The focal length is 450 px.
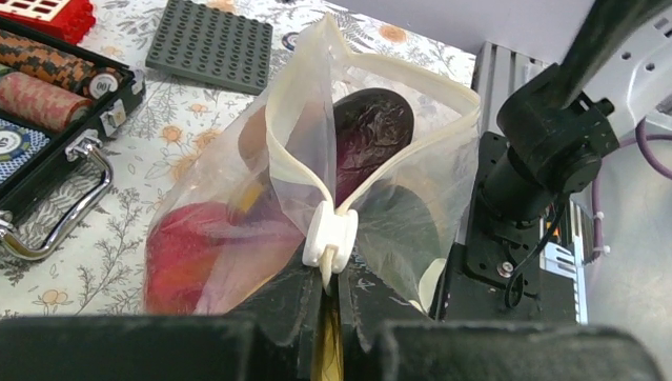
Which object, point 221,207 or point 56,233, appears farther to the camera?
point 56,233

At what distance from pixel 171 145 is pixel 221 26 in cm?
18.3

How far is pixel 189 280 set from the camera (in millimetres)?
205

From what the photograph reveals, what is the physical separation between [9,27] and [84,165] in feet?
0.59

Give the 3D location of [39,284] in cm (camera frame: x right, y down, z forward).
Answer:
(-21.7, 6.9, 32.9)

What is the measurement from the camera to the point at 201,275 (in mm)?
199

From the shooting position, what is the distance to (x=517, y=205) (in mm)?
420

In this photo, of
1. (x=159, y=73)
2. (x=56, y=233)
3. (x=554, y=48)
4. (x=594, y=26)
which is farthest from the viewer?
(x=554, y=48)

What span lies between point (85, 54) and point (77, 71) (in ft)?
0.11

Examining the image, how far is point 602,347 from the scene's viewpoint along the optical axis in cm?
3.2

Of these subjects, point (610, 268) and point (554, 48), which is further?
point (554, 48)

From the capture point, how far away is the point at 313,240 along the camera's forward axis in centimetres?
10.9

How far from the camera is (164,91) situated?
1.562ft

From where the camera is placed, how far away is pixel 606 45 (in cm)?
9.3

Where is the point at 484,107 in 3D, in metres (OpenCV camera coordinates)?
(0.188, -0.105, 0.571)

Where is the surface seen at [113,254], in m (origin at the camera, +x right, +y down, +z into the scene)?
(-0.175, 0.050, 0.355)

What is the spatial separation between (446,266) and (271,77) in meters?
0.29

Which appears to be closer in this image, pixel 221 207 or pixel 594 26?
pixel 594 26

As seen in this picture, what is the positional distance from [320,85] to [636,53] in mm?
289

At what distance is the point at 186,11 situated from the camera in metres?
0.53

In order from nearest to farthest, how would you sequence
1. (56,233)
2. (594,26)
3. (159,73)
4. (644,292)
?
(594,26), (56,233), (644,292), (159,73)

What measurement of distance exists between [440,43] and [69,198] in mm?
511

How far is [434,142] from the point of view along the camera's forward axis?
14.8 centimetres
